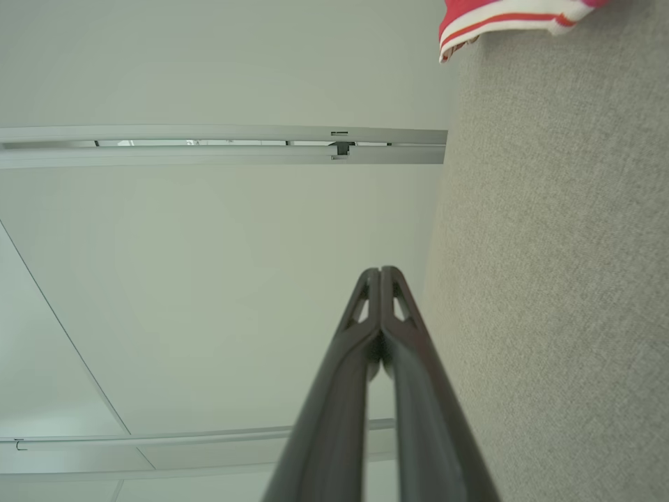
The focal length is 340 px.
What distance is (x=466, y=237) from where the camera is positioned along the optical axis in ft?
0.978

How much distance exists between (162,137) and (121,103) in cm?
8.2

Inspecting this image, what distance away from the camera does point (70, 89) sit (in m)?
0.620

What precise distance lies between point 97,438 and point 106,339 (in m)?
0.490

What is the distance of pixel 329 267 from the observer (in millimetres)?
815

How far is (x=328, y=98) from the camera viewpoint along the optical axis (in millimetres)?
626

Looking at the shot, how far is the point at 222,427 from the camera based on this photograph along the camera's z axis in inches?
44.22

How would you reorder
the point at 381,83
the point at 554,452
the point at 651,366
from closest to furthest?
the point at 651,366 → the point at 554,452 → the point at 381,83

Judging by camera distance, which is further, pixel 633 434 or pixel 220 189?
pixel 220 189

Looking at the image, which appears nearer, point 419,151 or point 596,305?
point 596,305

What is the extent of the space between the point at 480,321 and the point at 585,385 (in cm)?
11.2

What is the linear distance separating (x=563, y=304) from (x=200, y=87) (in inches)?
25.65

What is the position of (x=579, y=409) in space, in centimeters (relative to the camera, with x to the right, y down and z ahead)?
(12.7, 8.3, 16.5)

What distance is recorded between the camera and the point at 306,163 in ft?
2.257

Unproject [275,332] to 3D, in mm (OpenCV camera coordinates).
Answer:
(-153, 215, 918)

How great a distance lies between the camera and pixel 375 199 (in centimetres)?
72.8

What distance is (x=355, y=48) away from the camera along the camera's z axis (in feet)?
1.913

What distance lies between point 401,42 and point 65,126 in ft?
2.047

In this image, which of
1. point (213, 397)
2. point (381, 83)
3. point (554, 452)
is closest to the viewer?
point (554, 452)

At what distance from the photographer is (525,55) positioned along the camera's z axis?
0.204m

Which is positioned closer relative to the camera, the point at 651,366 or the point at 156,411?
the point at 651,366

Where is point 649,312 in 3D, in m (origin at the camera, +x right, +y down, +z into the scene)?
(0.127, 0.025, 0.124)

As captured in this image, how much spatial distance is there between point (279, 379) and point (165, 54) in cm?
82.9
